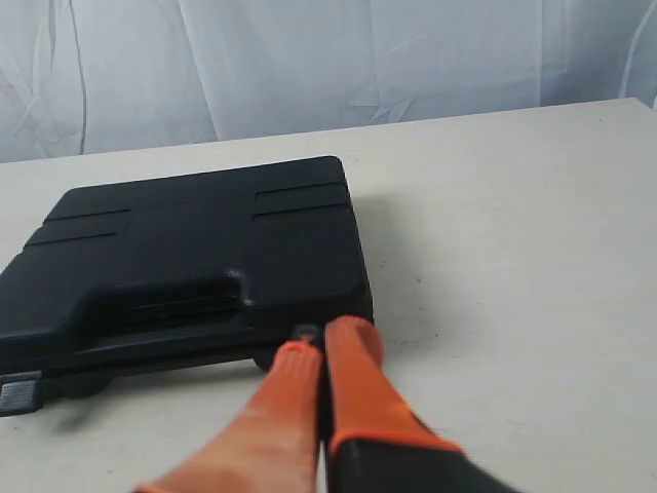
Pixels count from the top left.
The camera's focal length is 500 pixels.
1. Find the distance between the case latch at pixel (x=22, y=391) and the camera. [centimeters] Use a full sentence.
The distance from the camera to the case latch at pixel (x=22, y=391) is 32.9 centimeters.
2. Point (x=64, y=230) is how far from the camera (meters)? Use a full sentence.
Point (x=64, y=230) sits 0.420 meters from the camera.
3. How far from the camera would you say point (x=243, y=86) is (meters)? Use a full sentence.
The depth of point (x=243, y=86) is 0.778 meters.
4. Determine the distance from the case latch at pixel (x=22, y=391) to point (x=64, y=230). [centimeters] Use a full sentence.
The estimated distance from point (x=64, y=230) to the case latch at pixel (x=22, y=391) is 13.9 centimeters.
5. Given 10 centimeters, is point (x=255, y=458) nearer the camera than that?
Yes
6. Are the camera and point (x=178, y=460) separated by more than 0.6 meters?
No
